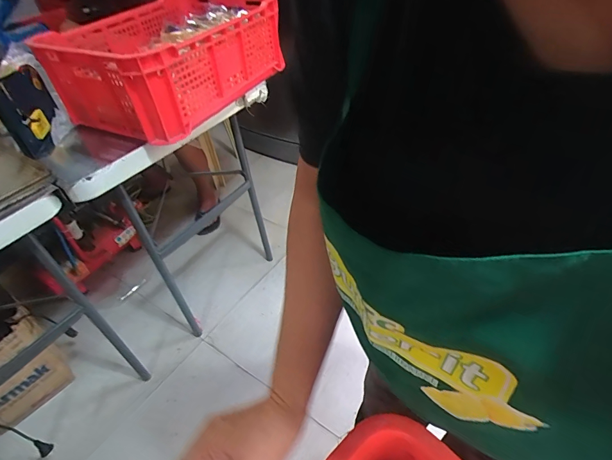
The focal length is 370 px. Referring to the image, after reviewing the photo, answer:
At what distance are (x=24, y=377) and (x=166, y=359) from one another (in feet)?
1.22

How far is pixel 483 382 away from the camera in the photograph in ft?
0.65

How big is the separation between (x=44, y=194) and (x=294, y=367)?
0.63 meters

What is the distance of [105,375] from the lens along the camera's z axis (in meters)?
1.23

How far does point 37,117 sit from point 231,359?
0.87 metres

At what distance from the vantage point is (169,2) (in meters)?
1.09

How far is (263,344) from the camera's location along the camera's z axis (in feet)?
4.26

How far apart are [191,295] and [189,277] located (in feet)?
0.30

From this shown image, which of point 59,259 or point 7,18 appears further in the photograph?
point 7,18

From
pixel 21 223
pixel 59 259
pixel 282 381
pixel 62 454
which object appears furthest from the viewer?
pixel 59 259

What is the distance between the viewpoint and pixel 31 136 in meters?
0.81

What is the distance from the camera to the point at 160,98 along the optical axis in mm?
743

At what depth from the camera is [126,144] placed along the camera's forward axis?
0.81 m

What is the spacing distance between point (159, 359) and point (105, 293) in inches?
16.50

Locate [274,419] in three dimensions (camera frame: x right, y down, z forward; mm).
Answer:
(-27, 162, 317)

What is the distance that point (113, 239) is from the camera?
1.50 metres

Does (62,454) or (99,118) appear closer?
(99,118)

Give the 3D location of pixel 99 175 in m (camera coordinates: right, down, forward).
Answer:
(-0.406, -0.108, 0.735)

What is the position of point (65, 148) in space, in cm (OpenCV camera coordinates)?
(-55.2, -18.6, 85.8)

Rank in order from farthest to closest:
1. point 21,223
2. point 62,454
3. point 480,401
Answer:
point 62,454
point 21,223
point 480,401

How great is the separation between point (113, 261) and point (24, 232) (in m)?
0.98

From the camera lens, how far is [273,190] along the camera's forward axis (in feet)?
5.55

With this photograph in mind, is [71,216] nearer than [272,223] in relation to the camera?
Yes
